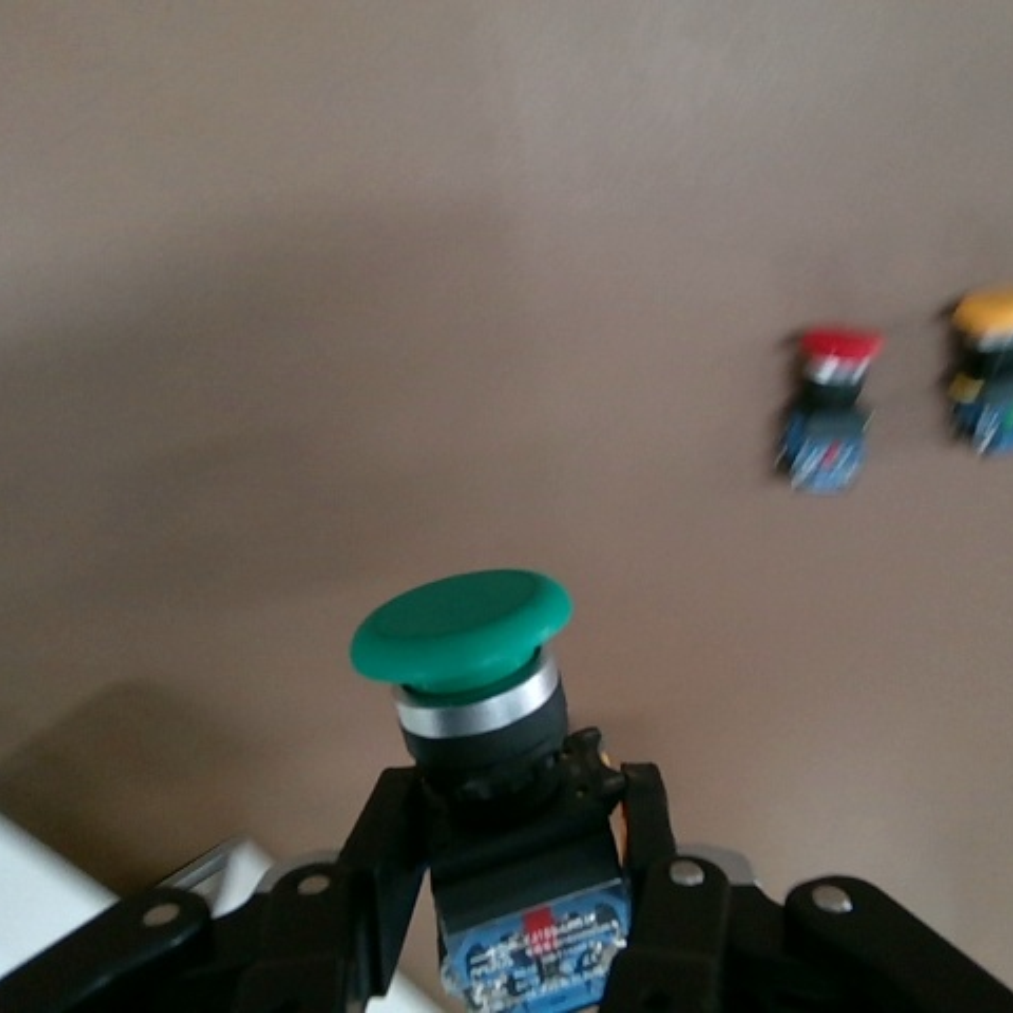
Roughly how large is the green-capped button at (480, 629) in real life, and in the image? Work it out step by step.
True span ≈ 3.8 cm
Opposite edges: (354, 661), (571, 607)
Apparent span = sqrt((571 - 354)^2 + (661 - 607)^2) = 224 px
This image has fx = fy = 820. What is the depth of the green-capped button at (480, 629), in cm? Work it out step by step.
Depth = focal length * true span / apparent span = 820 * 3.8 / 224 = 13.9 cm
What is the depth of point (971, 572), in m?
0.477
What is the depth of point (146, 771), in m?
0.463
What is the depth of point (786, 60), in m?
0.359
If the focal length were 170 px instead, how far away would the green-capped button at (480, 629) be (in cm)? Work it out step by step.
Depth = focal length * true span / apparent span = 170 * 3.8 / 224 = 2.9 cm
